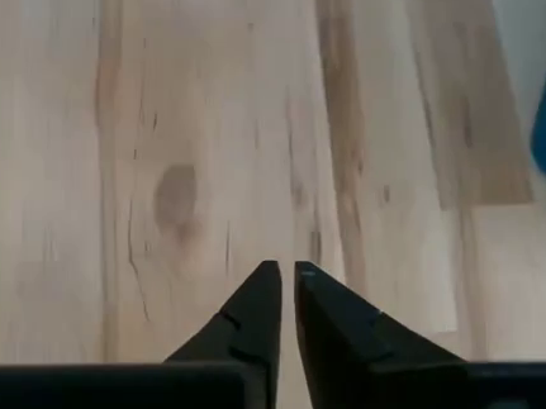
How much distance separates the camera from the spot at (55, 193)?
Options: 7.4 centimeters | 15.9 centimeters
15.9 centimeters
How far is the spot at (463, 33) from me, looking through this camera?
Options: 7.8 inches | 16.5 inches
7.8 inches
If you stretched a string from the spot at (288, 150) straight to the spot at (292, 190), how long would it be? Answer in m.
0.018 meters
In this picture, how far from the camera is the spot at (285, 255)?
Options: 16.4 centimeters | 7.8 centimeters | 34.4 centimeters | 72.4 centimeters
16.4 centimeters
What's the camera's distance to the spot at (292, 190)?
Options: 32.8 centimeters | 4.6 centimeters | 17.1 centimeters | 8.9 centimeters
17.1 centimeters
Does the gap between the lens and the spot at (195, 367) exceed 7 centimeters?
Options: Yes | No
No
